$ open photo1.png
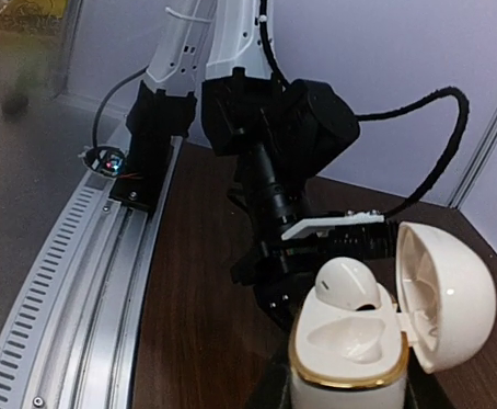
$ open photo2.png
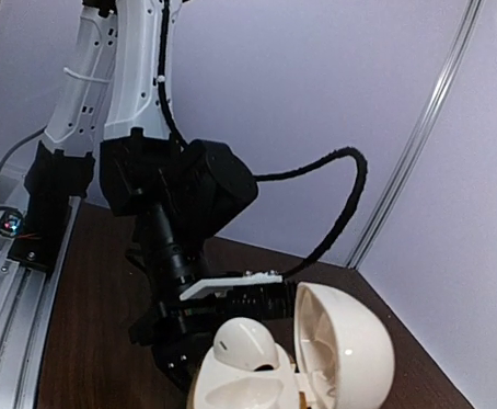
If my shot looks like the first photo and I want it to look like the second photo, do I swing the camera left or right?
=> right
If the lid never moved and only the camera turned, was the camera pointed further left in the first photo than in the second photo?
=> yes
